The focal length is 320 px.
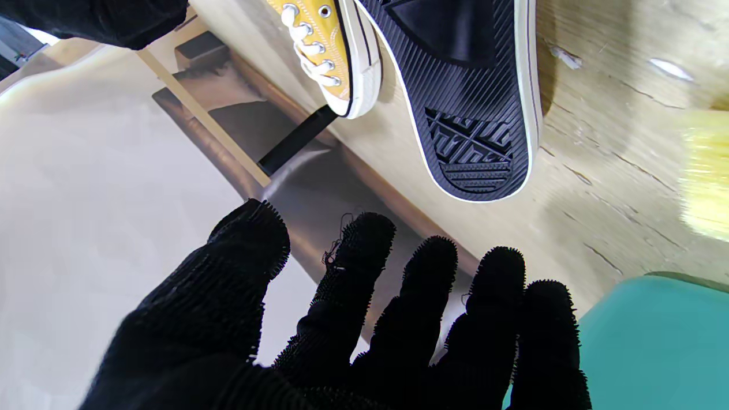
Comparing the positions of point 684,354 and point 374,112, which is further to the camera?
point 374,112

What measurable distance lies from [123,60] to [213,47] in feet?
0.84

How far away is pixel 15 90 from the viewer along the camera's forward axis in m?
0.81

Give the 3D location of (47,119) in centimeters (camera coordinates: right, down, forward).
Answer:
(-77.8, -21.1, 75.3)

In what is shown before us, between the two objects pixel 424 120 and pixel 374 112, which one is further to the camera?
pixel 374 112

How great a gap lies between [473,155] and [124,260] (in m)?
0.68

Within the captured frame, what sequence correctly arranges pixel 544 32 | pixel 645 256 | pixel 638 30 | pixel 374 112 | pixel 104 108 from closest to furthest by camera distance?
1. pixel 638 30
2. pixel 544 32
3. pixel 645 256
4. pixel 374 112
5. pixel 104 108

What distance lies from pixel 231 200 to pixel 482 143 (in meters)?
0.56

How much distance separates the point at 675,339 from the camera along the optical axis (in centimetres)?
17.5

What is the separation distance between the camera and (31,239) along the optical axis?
0.62 meters

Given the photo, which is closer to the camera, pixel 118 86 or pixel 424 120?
pixel 424 120

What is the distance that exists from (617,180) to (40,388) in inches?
32.76

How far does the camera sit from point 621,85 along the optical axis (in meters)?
0.15

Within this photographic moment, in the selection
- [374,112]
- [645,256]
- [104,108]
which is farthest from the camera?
[104,108]

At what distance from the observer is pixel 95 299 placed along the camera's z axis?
0.56 meters

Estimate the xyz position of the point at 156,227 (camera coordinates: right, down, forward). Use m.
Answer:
(-0.414, 0.045, 0.615)

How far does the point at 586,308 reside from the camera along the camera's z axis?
1.066 feet

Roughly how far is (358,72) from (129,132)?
0.68 metres

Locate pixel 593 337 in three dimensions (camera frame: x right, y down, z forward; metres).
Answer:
(0.150, 0.087, 0.205)

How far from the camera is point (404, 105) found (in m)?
0.34

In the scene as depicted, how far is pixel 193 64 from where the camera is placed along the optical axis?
76.5cm

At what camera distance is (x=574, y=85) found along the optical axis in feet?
0.56

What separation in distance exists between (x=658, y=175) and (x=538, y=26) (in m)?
0.10
